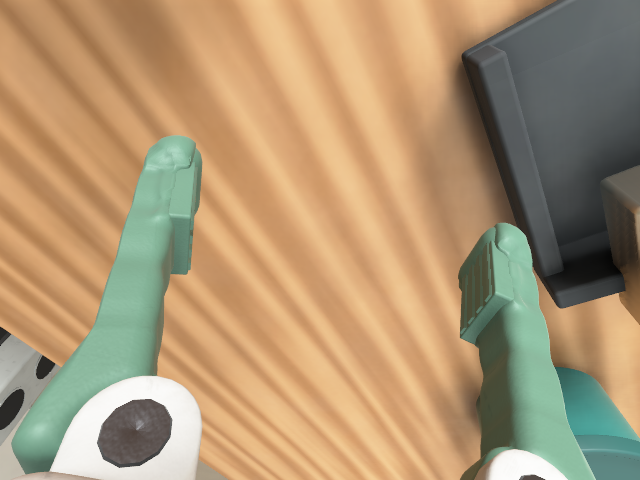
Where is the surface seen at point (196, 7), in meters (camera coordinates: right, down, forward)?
(-0.049, -0.092, 0.144)

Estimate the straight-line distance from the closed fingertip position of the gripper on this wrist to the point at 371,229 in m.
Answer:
0.07

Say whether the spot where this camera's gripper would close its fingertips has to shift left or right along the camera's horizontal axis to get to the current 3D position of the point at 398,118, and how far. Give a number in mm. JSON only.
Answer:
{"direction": "right", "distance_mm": 27}

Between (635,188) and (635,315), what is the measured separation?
68 mm

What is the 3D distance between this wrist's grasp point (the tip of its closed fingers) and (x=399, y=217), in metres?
0.07

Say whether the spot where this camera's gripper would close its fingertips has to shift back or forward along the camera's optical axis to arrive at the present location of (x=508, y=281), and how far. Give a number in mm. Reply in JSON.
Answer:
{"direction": "back", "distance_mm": 27}

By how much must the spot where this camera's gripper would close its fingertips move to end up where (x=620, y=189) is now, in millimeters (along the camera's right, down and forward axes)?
(102, -9, -1)

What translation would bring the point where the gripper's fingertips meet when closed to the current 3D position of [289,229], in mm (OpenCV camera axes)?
(-25, 4, 68)

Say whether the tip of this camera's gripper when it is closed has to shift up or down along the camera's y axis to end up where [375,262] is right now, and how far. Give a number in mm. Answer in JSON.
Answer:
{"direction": "down", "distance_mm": 23}

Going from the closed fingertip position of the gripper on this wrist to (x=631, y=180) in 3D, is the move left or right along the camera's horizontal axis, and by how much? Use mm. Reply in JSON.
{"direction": "right", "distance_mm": 107}

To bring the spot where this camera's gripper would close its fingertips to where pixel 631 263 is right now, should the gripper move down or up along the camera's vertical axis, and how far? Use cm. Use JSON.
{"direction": "down", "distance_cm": 1.9}

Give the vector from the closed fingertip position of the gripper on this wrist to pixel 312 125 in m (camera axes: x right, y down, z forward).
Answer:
(-0.011, -0.043, 0.033)

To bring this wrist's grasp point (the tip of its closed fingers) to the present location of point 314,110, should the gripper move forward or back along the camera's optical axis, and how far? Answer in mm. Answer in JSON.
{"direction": "forward", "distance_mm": 29}

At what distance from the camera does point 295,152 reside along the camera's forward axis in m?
0.18

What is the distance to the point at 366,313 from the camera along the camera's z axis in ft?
0.78

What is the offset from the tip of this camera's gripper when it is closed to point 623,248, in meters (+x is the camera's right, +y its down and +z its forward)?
(0.114, 0.013, 0.011)

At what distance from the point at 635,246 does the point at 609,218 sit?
0.054 feet

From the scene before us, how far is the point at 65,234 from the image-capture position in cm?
21.6

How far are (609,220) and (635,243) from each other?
0.66 inches

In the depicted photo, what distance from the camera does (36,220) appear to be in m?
0.21
